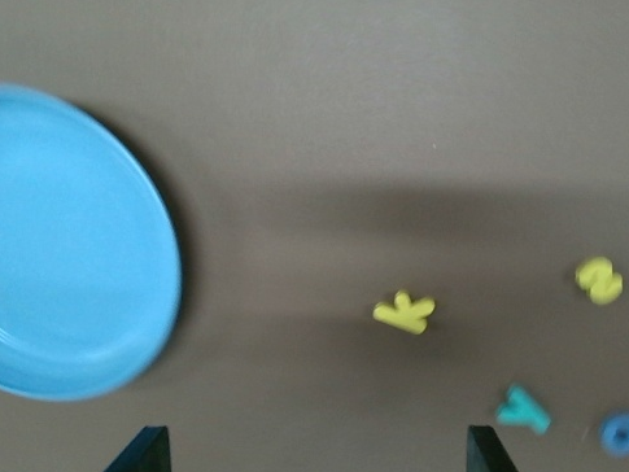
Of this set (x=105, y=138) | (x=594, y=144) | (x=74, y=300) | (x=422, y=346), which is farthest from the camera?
(x=74, y=300)

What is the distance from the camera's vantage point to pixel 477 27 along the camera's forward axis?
0.272 m

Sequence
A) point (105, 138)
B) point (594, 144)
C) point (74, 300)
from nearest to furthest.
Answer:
point (594, 144)
point (105, 138)
point (74, 300)

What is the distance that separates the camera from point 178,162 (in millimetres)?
317

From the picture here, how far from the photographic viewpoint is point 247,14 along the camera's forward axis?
0.291 meters

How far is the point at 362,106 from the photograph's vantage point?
0.957 ft

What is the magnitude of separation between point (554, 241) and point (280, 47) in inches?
7.76

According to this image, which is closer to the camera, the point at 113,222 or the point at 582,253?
the point at 582,253

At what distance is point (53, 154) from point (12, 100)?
0.118 ft

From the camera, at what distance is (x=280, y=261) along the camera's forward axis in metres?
0.321

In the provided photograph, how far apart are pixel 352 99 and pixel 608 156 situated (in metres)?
0.151

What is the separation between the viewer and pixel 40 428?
38.2 centimetres

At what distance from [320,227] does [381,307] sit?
0.206ft

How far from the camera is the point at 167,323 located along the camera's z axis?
31.3 centimetres

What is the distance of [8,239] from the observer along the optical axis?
0.339 metres

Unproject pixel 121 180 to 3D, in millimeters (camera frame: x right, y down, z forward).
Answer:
(-116, -33, 313)

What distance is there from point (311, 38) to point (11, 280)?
0.825 ft

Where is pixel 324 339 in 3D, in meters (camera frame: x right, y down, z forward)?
(0.007, 0.068, 0.328)

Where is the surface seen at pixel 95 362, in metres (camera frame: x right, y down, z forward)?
(-0.145, 0.084, 0.342)

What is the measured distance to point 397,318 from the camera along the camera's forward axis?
0.311 meters

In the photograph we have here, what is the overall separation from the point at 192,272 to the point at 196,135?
3.45 inches

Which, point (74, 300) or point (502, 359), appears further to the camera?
point (74, 300)

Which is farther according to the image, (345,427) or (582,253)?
(345,427)
